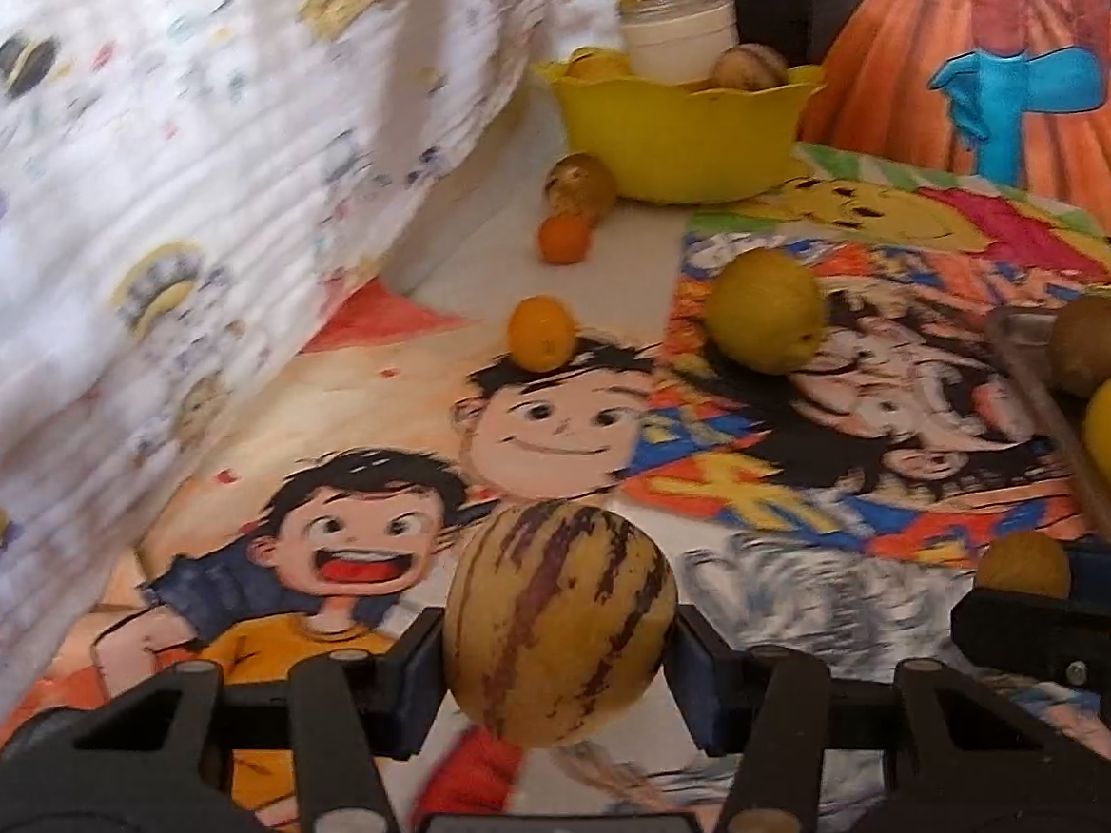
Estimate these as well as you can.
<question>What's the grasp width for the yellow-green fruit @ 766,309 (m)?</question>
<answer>Approximately 0.054 meters.</answer>
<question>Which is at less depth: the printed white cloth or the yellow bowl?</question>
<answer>The printed white cloth.</answer>
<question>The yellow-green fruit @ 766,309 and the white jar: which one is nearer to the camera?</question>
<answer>The yellow-green fruit.</answer>
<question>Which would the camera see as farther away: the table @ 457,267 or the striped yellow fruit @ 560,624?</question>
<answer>The table.</answer>
